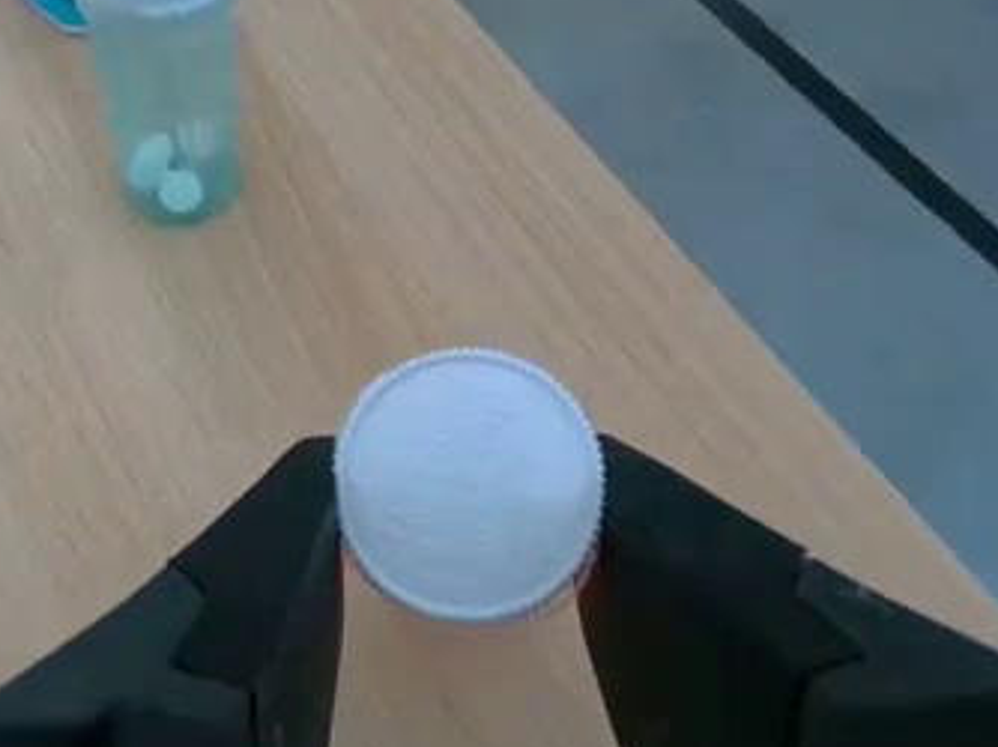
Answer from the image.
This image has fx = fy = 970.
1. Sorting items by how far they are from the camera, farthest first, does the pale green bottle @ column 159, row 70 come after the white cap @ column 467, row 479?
no
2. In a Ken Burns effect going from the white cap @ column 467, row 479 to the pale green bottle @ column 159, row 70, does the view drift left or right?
left
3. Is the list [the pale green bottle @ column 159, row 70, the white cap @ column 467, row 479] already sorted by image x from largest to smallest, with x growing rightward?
no
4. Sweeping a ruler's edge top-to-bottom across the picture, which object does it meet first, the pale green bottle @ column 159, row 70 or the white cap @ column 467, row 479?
the pale green bottle
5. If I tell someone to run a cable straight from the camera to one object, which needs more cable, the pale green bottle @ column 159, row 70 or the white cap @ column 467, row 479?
the pale green bottle
